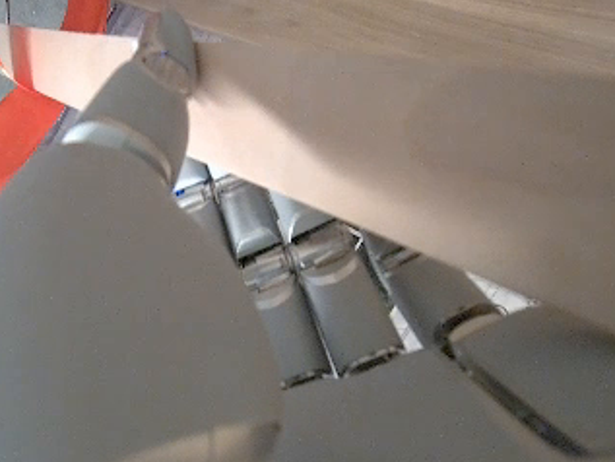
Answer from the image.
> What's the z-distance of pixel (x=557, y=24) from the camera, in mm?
404 mm
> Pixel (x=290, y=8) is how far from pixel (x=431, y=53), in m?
0.187 m
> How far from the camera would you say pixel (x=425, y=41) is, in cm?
50.4 cm
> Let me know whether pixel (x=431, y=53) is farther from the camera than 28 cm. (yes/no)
yes
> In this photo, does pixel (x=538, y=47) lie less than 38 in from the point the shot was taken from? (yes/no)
yes
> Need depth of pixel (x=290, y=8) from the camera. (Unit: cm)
58.3 cm
